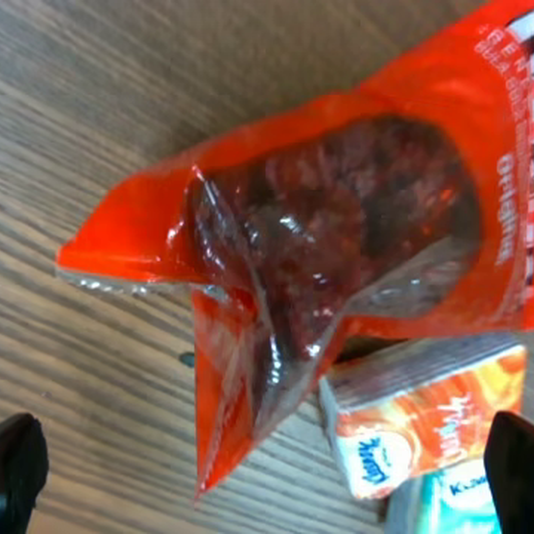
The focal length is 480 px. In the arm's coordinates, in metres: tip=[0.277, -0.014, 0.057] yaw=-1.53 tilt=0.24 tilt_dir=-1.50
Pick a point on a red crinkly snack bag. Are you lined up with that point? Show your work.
Red crinkly snack bag: pixel (378, 215)
Where the gripper would land: (240, 374)
Gap right in the picture ≈ 0.035 m
Gap up in the picture ≈ 0.035 m
Picture right, in the arm's axes = (cos(yaw), sin(yaw)) = (cos(-1.53), sin(-1.53)) = (0.041, -0.999)
Picture up, in the arm's axes = (-sin(yaw), cos(yaw)) = (0.999, 0.041)
Move = gap right × picture right + gap up × picture up = 0.035 × (0.041, -0.999) + 0.035 × (0.999, 0.041) = (0.036, -0.034) m
Goal = tip + move = (0.277, -0.014) + (0.036, -0.034) = (0.313, -0.048) m
Distance to move = √(0.036² + (-0.034)²) = 0.050 m
Lined up (within 0.02 m)? 0.050 ≥ 0.02, so no
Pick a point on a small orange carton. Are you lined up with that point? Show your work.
Small orange carton: pixel (416, 398)
Where the gripper would land: (240, 374)
Gap right in the picture ≈ 0.065 m
Gap up in the picture ≈ -0.039 m
Picture right, in the arm's axes = (cos(yaw), sin(yaw)) = (cos(-1.53), sin(-1.53)) = (0.041, -0.999)
Picture up, in the arm's axes = (-sin(yaw), cos(yaw)) = (0.999, 0.041)
Move = gap right × picture right + gap up × picture up = 0.065 × (0.041, -0.999) + (-0.039) × (0.999, 0.041) = (-0.036, -0.067) m
Goal = tip + move = (0.277, -0.014) + (-0.036, -0.067) = (0.241, -0.081) m
Distance to move = √((-0.036)² + (-0.067)²) = 0.076 m
Lined up (within 0.02 m)? 0.076 ≥ 0.02, so no
